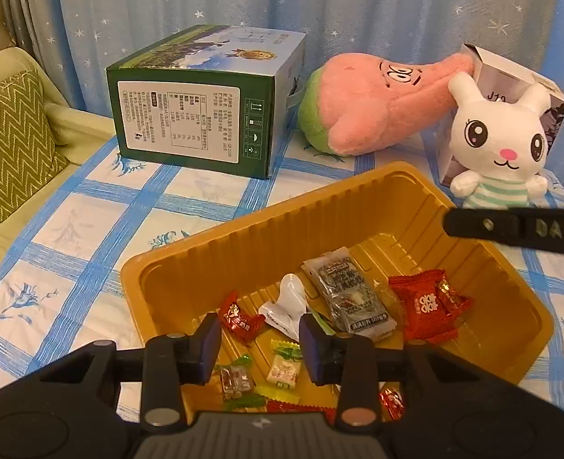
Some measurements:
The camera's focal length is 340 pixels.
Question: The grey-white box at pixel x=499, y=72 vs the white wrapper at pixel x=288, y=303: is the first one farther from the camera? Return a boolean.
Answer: True

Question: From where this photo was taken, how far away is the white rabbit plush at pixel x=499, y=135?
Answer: 28.6 cm

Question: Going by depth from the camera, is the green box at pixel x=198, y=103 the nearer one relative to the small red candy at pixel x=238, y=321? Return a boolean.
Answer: False

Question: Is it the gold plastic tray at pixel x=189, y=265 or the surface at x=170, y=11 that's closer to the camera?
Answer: The gold plastic tray at pixel x=189, y=265

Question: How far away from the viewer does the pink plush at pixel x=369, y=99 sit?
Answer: 36.7 cm

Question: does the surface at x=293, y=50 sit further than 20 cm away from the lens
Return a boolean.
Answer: True

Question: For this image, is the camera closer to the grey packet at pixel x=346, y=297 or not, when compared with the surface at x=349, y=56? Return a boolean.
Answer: True

